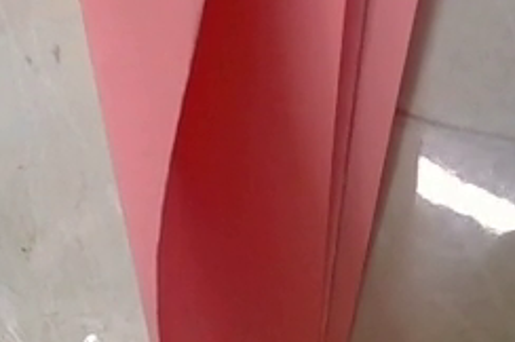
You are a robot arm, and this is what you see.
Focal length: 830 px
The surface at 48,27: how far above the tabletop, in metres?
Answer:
0.000 meters.
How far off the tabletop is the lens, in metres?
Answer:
0.062 meters.
